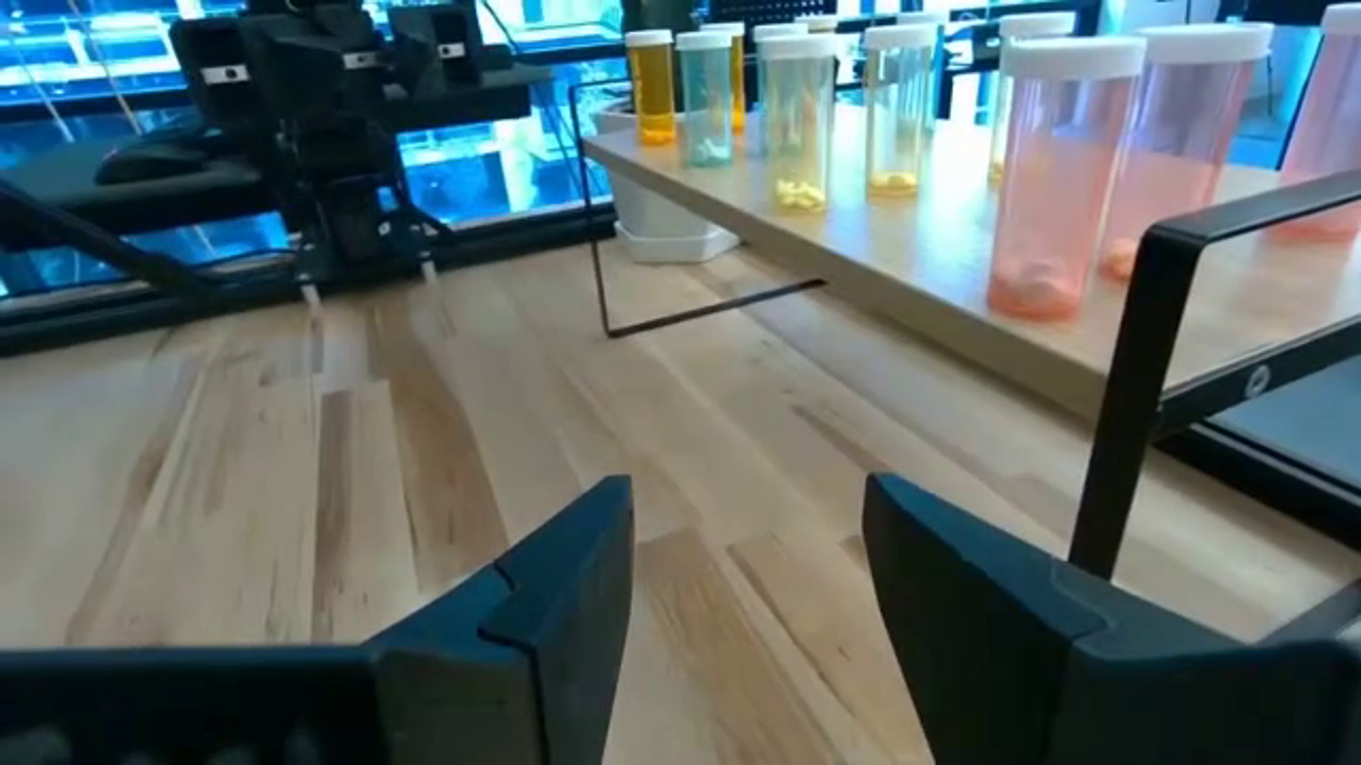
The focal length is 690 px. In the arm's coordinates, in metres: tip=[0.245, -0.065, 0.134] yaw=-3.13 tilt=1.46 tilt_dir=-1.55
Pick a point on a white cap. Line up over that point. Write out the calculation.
White cap: pixel (1055, 56)
Where the gripper would land: below the picture
Gap right in the picture ≈ 0.073 m
Gap up in the picture ≈ 0.076 m
Picture right, in the arm's axes = (cos(yaw), sin(yaw)) = (cos(-3.13), sin(-3.13)) = (-1.000, -0.012)
Picture up, in the arm's axes = (-sin(yaw), cos(yaw)) = (0.012, -1.000)
Move = gap right × picture right + gap up × picture up = 0.073 × (-1.000, -0.012) + 0.076 × (0.012, -1.000) = (-0.072, -0.077) m
Target = tip + move = (0.245, -0.065) + (-0.072, -0.077) = (0.173, -0.142) m
Length of the move = √((-0.072)² + (-0.077)²) = 0.105 m
Lined up before moving (within 0.02 m)? 0.105 ≥ 0.02, so no
